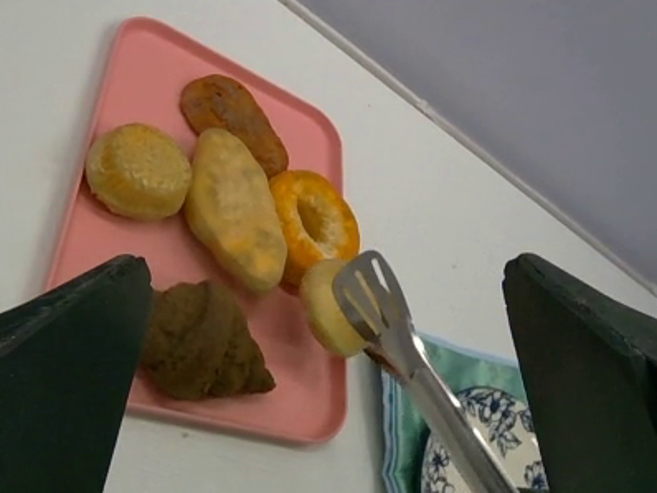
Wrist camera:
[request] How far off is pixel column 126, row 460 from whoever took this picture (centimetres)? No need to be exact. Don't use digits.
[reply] thirty-six centimetres
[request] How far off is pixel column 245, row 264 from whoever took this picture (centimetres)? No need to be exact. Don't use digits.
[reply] forty-two centimetres
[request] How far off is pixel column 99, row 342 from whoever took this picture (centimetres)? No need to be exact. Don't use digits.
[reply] twelve centimetres
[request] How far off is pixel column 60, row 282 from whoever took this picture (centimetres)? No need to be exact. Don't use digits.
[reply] thirty-eight centimetres
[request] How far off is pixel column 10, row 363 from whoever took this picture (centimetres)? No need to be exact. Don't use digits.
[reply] nine centimetres
